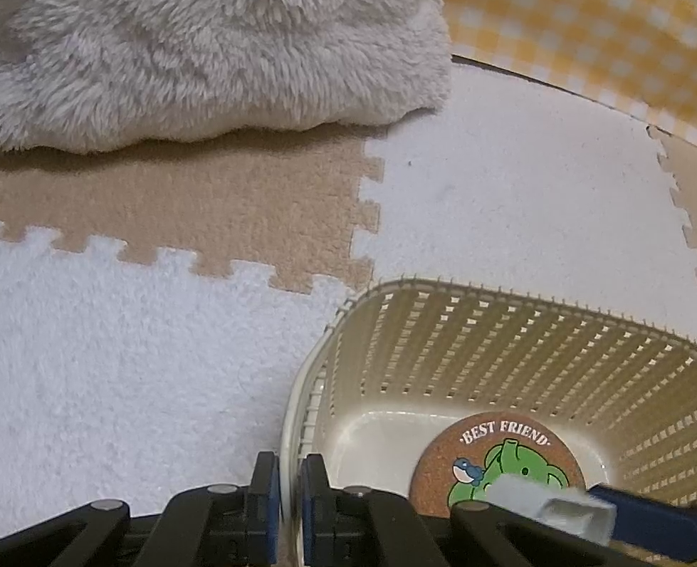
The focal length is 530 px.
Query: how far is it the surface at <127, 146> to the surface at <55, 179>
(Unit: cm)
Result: 5.6 cm
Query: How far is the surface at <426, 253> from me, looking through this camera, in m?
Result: 0.329 m
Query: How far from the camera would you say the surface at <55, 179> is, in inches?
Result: 12.6 in
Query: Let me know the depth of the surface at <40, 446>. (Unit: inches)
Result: 8.7 in
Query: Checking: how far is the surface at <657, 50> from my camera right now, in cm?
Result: 40.3 cm
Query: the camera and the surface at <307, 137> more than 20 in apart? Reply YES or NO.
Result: NO
